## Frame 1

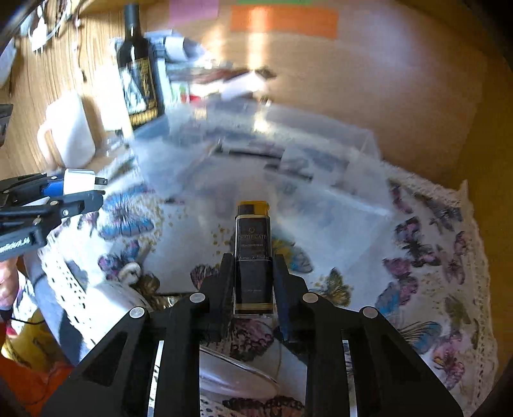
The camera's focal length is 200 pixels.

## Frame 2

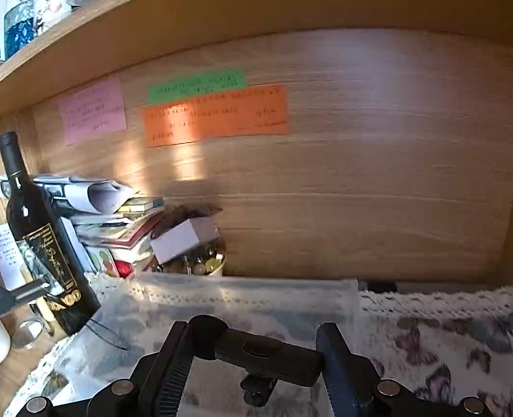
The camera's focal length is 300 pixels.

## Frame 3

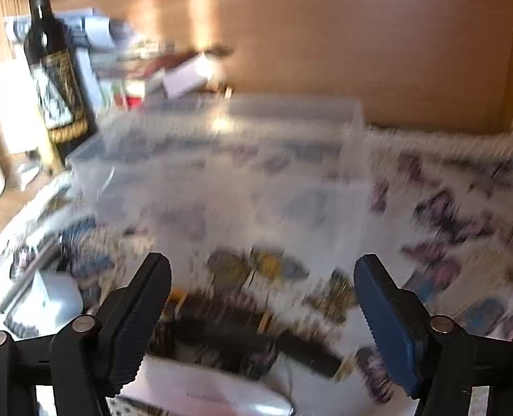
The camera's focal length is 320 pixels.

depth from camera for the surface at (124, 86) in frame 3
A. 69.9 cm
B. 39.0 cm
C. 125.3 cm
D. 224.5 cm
B. 39.0 cm
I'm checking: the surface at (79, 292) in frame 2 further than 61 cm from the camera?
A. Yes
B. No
B. No
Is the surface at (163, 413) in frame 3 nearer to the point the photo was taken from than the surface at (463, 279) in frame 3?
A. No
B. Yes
B. Yes
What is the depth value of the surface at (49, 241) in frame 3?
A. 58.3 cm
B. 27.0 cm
B. 27.0 cm
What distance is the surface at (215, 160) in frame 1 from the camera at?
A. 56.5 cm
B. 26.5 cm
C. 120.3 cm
B. 26.5 cm
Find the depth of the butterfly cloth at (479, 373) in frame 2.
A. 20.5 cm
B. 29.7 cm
A. 20.5 cm
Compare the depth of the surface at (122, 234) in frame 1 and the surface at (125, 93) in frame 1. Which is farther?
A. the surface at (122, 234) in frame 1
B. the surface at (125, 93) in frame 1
B. the surface at (125, 93) in frame 1
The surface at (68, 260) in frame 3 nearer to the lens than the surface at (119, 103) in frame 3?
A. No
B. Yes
B. Yes
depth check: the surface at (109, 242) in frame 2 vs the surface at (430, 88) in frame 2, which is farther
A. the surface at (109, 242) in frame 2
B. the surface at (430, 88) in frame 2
A. the surface at (109, 242) in frame 2
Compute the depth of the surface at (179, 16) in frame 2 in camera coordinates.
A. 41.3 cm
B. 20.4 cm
B. 20.4 cm
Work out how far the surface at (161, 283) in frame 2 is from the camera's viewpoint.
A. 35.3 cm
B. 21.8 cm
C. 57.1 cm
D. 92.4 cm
A. 35.3 cm
